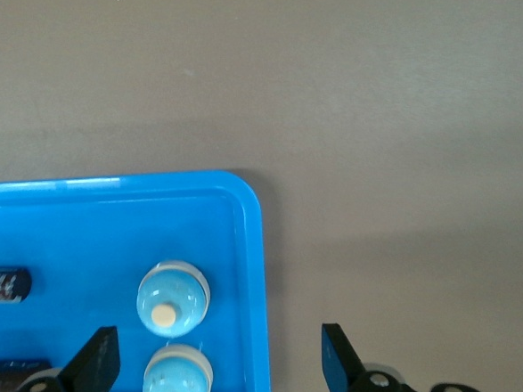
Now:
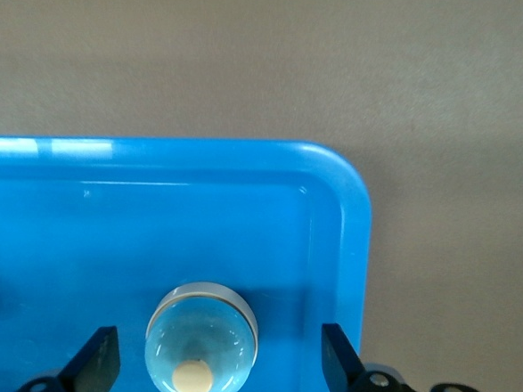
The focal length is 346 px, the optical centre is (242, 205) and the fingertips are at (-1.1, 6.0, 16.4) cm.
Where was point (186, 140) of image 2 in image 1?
[149, 175]
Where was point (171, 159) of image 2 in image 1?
[142, 186]
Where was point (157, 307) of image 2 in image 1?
[145, 277]
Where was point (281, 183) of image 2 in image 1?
[212, 196]
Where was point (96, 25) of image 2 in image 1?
[93, 107]
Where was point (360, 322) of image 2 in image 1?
[263, 280]
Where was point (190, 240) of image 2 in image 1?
[163, 234]
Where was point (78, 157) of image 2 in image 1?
[89, 188]
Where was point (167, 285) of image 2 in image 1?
[151, 263]
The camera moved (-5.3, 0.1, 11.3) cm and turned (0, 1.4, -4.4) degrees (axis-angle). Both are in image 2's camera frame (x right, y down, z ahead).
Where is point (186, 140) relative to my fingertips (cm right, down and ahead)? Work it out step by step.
In image 1: (149, 175)
Lens distortion: small
Corrected for the turn = (149, 175) rotated by (0, -1.4, 4.4) degrees = (142, 167)
Disparity in x = 142 - 186 = -44 px
Pixels from centre = 142 - 242 = -100 px
Depth = (focal length * move right - pixels from centre * move ahead) / disparity = (346 * (-5.3) - (-100) * 11.3) / (-44) = (-1833.8 - (-1130)) / (-44) = -703.8 / (-44) = 16.0 cm
Right of the camera = (x - centre x) * depth / focal length = (186 - 242) * 16.0 / 346 = -2.6 cm
Down from the camera = (y - centre y) * depth / focal length = (140 - 205) * 16.0 / 346 = -3.0 cm
Offset = (right, down, depth) - fingertips = (-2.6, -3.0, 16.0) - (-1.1, 6.0, 16.4) = (-1.5, -9.0, -0.4) cm
Between the fingers? no
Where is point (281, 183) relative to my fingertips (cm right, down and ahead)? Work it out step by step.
In image 1: (212, 196)
Lens distortion: small
Corrected for the turn = (212, 196) rotated by (0, -1.4, 4.4) degrees = (204, 193)
Disparity in x = 204 - 281 = -77 px
Pixels from centre = 204 - 242 = -38 px
Depth = (focal length * move right - pixels from centre * move ahead) / disparity = (346 * (-5.3) - (-38) * 11.3) / (-77) = (-1833.8 - (-429.4)) / (-77) = -1404.4 / (-77) = 18.2 cm
Right of the camera = (x - centre x) * depth / focal length = (281 - 242) * 18.2 / 346 = 2.1 cm
Down from the camera = (y - centre y) * depth / focal length = (183 - 205) * 18.2 / 346 = -1.2 cm
Offset = (right, down, depth) - fingertips = (2.1, -1.2, 18.2) - (-1.1, 6.0, 16.4) = (3.2, -7.2, 1.8) cm
Between the fingers? no
